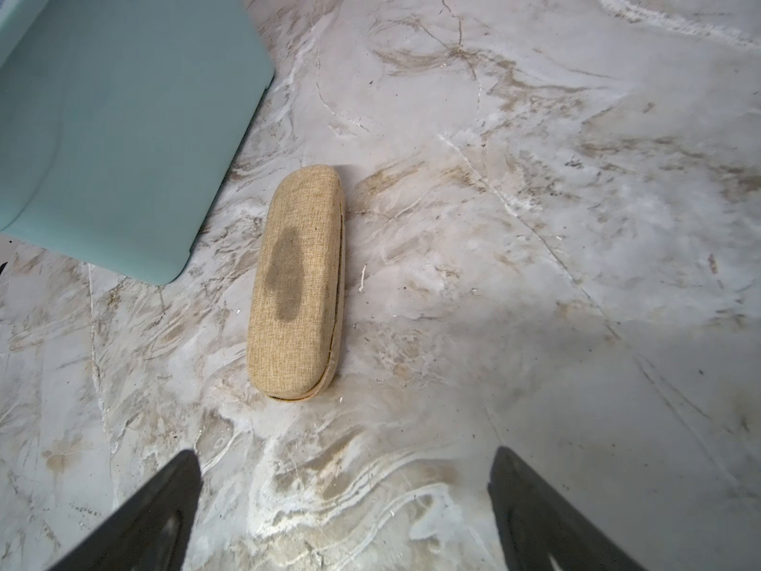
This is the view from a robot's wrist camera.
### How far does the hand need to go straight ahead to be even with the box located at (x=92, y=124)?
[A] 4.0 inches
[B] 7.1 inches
B

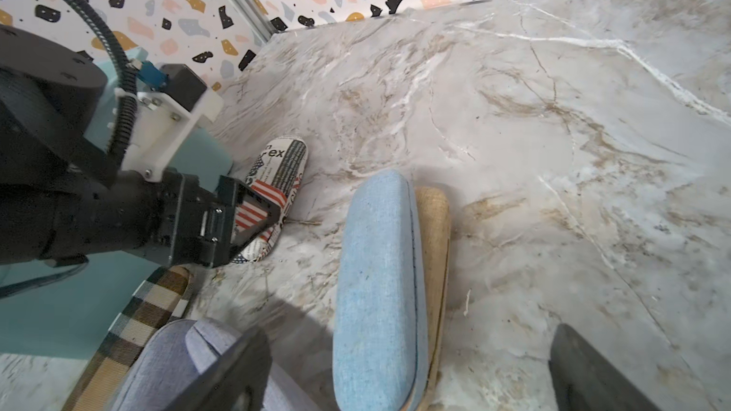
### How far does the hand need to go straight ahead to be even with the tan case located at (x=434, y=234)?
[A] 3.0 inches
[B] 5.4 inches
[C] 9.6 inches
B

